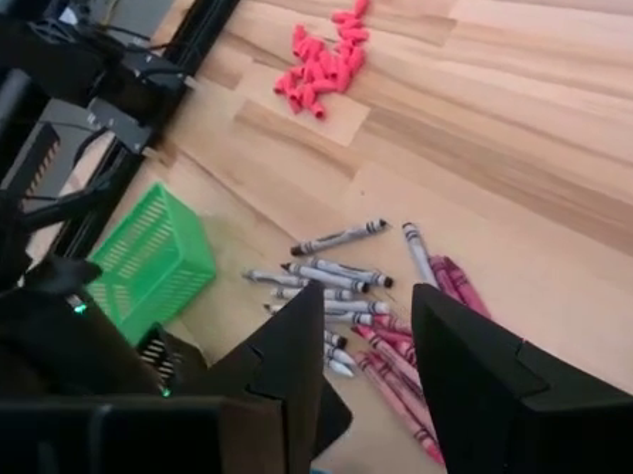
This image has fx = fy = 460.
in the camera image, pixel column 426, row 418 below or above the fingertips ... below
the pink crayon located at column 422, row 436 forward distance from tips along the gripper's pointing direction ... 12.5 cm
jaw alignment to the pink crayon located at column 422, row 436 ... right 4.8 cm, down 17.0 cm
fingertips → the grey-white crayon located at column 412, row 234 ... 23.8 cm
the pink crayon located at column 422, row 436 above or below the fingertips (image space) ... below
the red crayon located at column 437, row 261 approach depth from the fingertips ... 19.5 cm
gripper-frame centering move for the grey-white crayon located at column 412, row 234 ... right 5.1 cm, down 7.3 cm
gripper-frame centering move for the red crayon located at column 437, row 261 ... right 6.5 cm, down 8.3 cm
